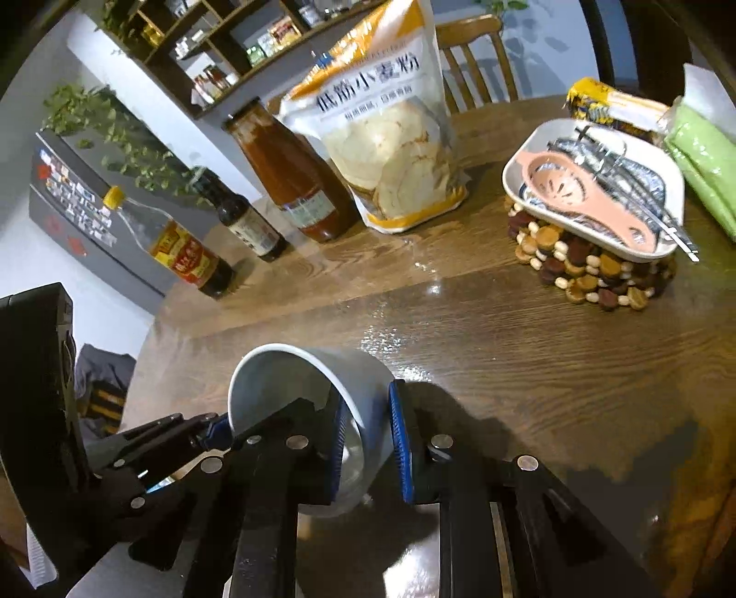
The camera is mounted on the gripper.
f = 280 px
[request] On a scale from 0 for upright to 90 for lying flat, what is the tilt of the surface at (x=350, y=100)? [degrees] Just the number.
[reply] 20
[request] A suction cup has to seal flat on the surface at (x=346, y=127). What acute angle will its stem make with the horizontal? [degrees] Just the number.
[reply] 32
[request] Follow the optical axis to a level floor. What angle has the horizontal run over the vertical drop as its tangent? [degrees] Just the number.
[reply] 44
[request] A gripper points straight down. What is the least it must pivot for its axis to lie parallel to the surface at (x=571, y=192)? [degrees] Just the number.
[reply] 74
